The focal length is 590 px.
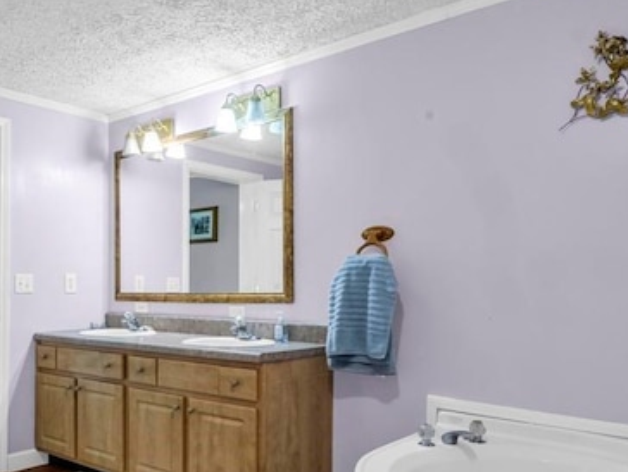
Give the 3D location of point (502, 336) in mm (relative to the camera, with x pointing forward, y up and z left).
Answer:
(2274, -389, -710)

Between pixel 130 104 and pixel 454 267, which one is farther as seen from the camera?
pixel 130 104

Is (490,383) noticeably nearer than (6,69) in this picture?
Yes

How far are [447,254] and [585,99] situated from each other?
0.73m

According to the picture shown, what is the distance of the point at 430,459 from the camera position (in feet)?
6.09

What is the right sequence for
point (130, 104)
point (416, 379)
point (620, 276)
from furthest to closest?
point (130, 104) > point (416, 379) > point (620, 276)

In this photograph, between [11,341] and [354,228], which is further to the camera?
[11,341]

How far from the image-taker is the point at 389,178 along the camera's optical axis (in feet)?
8.62

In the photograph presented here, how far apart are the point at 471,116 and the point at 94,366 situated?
2.18 metres

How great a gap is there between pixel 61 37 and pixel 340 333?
183 cm

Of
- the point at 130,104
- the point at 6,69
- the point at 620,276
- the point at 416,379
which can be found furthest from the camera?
the point at 130,104

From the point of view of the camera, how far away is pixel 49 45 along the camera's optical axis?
2.73 metres

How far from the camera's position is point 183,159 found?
3411 millimetres

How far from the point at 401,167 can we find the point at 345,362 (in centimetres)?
87

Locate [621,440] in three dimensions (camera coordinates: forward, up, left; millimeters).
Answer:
(1989, -681, -1011)

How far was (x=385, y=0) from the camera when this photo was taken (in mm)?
2440

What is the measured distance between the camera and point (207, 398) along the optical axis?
2.47 meters

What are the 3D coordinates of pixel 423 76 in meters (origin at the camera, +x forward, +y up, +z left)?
(2.57, 0.66, -0.45)

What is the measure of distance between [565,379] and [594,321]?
23cm

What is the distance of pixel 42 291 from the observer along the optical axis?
3402mm

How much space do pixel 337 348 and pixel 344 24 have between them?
4.58 ft

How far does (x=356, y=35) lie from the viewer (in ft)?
9.01

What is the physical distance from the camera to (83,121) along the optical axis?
3734mm
